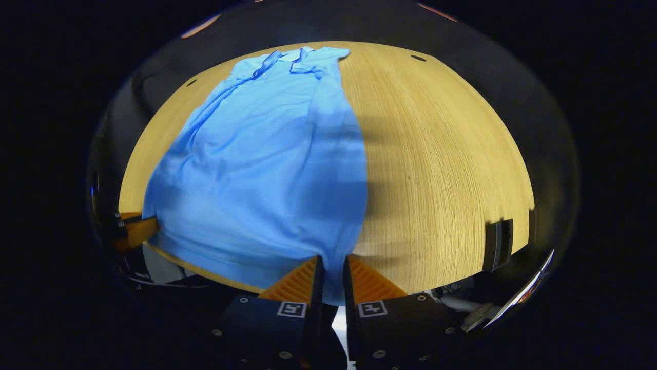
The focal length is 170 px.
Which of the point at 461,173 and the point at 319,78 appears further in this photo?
the point at 319,78

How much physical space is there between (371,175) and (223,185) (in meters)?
0.158

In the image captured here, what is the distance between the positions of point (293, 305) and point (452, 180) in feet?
0.657

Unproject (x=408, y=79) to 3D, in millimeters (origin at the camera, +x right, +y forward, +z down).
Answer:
(155, 225, -243)

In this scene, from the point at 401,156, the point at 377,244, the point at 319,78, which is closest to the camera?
the point at 377,244

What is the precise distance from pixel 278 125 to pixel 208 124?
0.445ft

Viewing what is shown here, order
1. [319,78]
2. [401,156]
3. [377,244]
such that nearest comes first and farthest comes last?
[377,244], [401,156], [319,78]

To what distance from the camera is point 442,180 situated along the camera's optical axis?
0.152 metres

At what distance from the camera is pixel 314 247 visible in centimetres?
13.5

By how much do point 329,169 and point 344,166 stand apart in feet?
0.048

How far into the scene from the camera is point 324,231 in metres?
0.140

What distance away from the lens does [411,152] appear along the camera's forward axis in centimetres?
16.6

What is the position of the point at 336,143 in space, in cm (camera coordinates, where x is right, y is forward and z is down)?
(0.8, 16.7, -5.5)

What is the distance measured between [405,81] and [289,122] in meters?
0.239

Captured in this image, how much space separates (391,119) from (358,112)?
0.147ft

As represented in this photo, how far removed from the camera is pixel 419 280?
12.0 centimetres

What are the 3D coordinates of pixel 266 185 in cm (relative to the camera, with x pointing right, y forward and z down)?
(-6.2, 15.2, -0.4)

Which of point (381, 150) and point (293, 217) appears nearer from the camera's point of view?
point (293, 217)

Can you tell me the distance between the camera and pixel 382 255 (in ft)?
0.434

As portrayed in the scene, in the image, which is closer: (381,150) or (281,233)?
(281,233)

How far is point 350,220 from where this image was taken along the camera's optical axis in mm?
144

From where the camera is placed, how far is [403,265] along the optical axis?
5.00 inches

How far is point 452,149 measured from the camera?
6.54 inches
